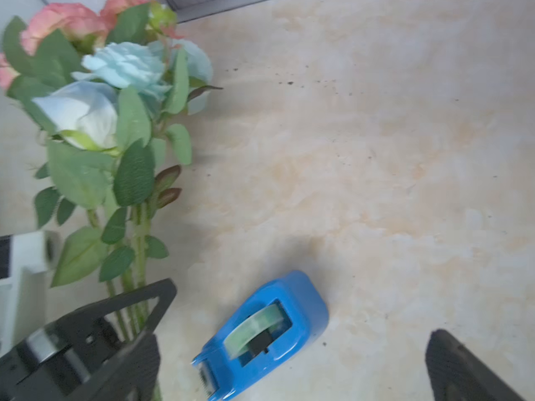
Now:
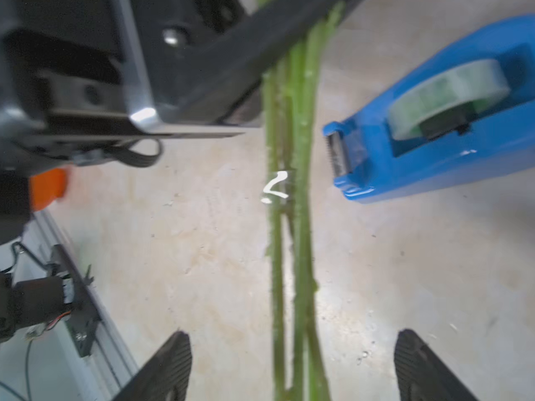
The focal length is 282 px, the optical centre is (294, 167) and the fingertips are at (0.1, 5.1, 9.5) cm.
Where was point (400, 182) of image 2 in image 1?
[249, 384]
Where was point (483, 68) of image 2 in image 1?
[265, 313]
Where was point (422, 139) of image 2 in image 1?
[251, 353]
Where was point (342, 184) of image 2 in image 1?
[212, 399]
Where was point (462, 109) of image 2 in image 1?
[265, 333]
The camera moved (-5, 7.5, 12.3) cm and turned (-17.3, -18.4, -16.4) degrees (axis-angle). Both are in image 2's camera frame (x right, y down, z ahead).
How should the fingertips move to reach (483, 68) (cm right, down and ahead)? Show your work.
In image 1: (265, 313)
Lens distortion: small
Without the rotation = (265, 313) rotated by (17.3, 18.4, 16.4) degrees = (329, 217)
Disparity in x = 329 − 483 = -154 px
Pixels from centre = 329 − 294 = 35 px
Depth = (focal length × move right − pixels from centre × move ahead) ÷ disparity = (282 × (-5) − 35 × 12.3) ÷ (-154) = (-1410 − 430.5) ÷ (-154) = -1840.5 ÷ (-154) = 12.0 cm
Right of the camera ≈ 8.1 cm
Down from the camera ≈ -3.9 cm
From the fingertips = (right, down, depth) − fingertips = (8.1, -3.9, 12.0) − (0.1, 5.1, 9.5) = (8.0, -9.0, 2.5) cm
Would closing now pinch that exact spot? no
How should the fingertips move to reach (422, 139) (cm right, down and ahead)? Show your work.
In image 1: (251, 353)
Lens distortion: small
Without the rotation = (251, 353) rotated by (17.3, 18.4, 16.4) degrees = (309, 242)
Disparity in x = 309 − 422 = -113 px
Pixels from centre = 309 − 294 = 15 px
Depth = (focal length × move right − pixels from centre × move ahead) ÷ disparity = (282 × (-5) − 15 × 12.3) ÷ (-113) = (-1410 − 184.5) ÷ (-113) = -1594.5 ÷ (-113) = 14.1 cm
Right of the camera = (x − centre x) × depth ÷ focal length = (422 − 294) × 14.1 ÷ 282 = 6.4 cm
Down from the camera = (y − centre y) × depth ÷ focal length = (139 − 167) × 14.1 ÷ 282 = -1.4 cm
From the fingertips = (right, down, depth) − fingertips = (6.4, -1.4, 14.1) − (0.1, 5.1, 9.5) = (6.3, -6.5, 4.6) cm
Would closing now pinch that exact spot? no
